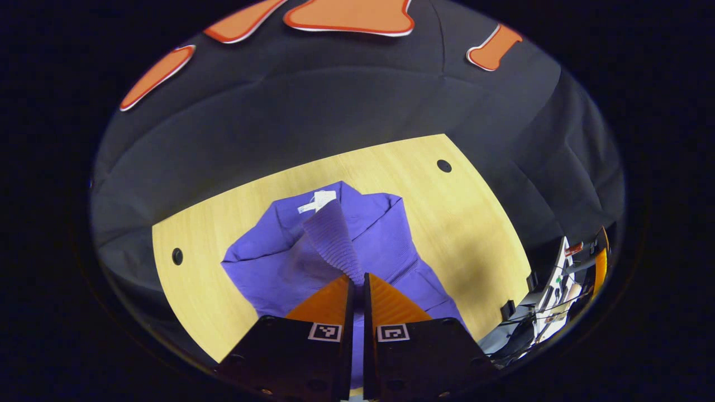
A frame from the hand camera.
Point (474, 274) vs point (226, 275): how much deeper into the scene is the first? It's 6.3 cm farther away.
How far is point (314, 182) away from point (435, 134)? The distance is about 51.8 cm.
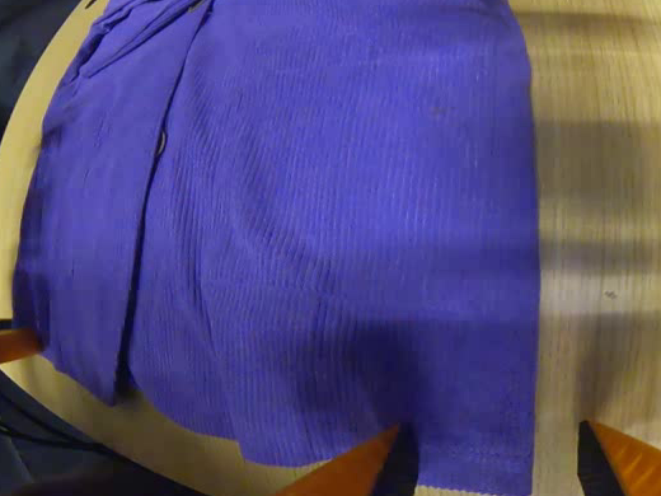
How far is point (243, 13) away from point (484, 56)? The distance is about 15.0 cm.
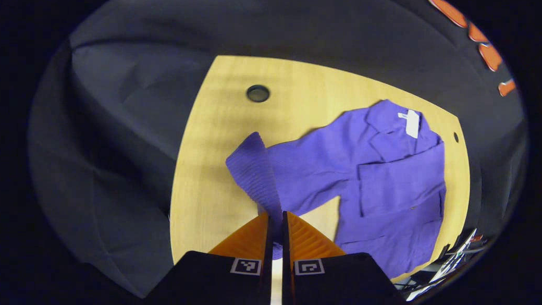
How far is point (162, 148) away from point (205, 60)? The distance is about 51.8 cm.
